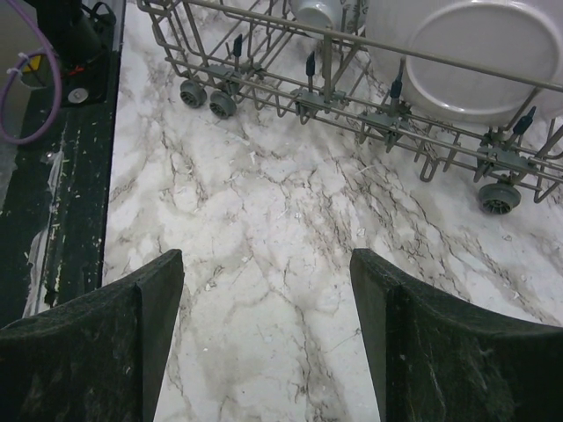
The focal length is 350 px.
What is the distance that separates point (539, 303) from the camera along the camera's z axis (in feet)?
1.024

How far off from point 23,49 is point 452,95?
637 millimetres

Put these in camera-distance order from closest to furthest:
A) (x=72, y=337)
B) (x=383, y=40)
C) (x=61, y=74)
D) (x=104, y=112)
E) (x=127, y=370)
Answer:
1. (x=72, y=337)
2. (x=127, y=370)
3. (x=383, y=40)
4. (x=104, y=112)
5. (x=61, y=74)

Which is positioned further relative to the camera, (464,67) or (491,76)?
(491,76)

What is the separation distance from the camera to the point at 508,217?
354 millimetres

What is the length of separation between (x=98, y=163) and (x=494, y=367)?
47.0 cm

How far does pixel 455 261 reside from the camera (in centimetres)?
33.7

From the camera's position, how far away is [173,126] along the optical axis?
44.9cm

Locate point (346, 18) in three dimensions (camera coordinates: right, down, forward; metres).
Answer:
(0.071, -0.219, 0.386)

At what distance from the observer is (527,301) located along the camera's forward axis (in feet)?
1.030

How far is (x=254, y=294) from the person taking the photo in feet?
1.110

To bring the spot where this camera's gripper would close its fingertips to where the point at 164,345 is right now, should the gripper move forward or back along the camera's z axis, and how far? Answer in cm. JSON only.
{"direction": "back", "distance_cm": 2.7}

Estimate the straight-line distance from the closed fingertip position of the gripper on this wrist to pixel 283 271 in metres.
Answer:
0.202

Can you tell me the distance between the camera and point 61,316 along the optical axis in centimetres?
7.8

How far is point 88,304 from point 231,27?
1.790 ft

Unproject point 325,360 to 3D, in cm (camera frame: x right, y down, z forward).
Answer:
(3.8, 13.1, 30.6)

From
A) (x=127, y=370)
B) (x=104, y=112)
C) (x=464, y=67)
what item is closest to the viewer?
(x=127, y=370)

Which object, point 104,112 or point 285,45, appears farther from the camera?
point 285,45

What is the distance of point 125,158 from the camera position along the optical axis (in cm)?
43.1

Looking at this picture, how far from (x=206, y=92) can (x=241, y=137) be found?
81mm

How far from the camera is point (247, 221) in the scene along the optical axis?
0.376 metres

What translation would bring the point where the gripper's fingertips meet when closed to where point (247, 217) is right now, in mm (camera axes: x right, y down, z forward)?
(-32, -13, 229)

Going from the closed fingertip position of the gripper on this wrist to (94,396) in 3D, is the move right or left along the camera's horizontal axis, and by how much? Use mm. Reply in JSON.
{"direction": "left", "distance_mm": 35}

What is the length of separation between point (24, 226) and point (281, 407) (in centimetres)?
34.7

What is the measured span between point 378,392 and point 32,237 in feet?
1.366

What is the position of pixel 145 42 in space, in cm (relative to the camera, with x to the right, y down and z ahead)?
(-21.5, -26.5, 53.5)
